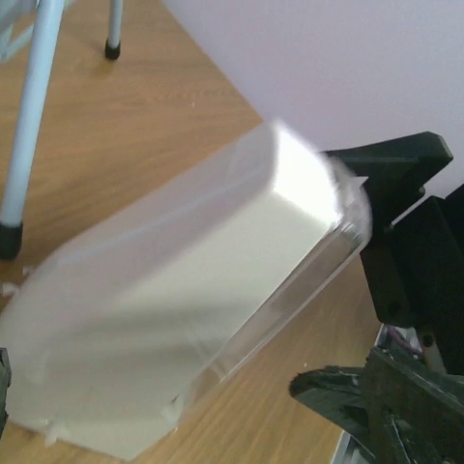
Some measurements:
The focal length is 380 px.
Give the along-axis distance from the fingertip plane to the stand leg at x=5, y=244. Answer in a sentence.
To be level with the stand leg at x=5, y=244, the gripper must still advance 5.8 in.
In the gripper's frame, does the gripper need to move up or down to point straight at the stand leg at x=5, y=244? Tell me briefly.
You'd move down.
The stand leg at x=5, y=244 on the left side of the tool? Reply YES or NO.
YES.
